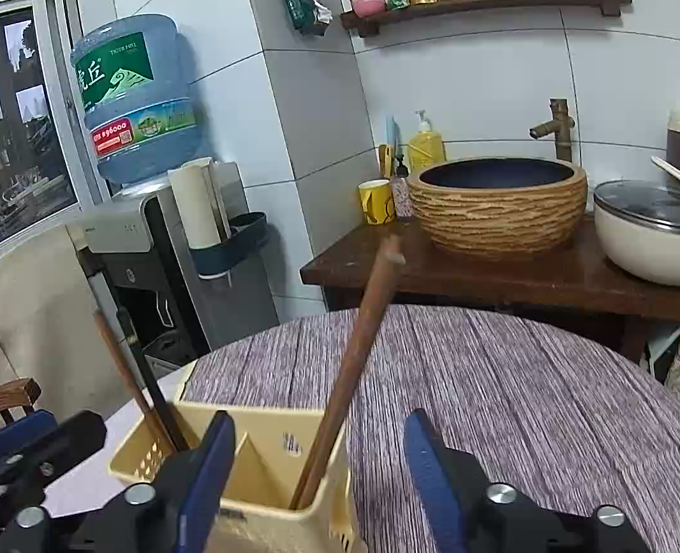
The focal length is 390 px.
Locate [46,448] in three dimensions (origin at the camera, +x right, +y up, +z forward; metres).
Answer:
(-0.112, -0.063, 0.108)

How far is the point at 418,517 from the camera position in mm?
282

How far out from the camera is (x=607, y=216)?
538mm

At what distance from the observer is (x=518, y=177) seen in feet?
2.796

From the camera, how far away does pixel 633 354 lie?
561 millimetres

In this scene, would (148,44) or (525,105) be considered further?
(525,105)

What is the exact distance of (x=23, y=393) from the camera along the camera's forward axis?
1.842 feet

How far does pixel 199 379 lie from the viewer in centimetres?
52.5

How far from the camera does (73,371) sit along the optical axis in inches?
32.73

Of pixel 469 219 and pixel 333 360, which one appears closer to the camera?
pixel 333 360

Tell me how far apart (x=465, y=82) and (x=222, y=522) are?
1.059m

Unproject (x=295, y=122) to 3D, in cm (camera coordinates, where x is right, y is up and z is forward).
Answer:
(-9.6, 34.2, 82.3)

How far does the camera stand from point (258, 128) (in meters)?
0.813

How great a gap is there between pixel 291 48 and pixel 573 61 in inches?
26.83

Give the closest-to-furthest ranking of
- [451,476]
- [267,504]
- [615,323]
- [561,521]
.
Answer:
1. [561,521]
2. [451,476]
3. [267,504]
4. [615,323]

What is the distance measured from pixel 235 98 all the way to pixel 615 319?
0.892 m

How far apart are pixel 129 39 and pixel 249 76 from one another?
0.281 metres

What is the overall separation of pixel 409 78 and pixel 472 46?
0.201 metres

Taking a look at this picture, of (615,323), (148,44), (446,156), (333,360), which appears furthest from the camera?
(446,156)

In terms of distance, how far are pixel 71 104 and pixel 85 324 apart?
608mm

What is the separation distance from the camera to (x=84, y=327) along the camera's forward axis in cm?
86.9

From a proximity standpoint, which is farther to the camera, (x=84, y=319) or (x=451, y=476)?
(x=84, y=319)

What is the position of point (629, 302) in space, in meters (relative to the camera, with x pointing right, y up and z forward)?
(0.475, -0.028, 0.513)
